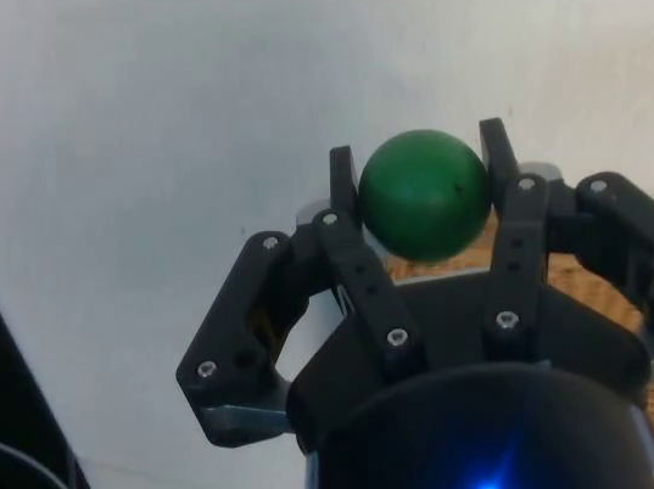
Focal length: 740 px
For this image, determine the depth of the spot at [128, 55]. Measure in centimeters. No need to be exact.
37 centimeters
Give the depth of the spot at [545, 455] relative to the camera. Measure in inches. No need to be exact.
4 inches
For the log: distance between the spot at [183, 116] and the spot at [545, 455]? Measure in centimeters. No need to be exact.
33 centimeters
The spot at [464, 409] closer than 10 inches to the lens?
Yes
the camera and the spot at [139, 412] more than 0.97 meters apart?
No
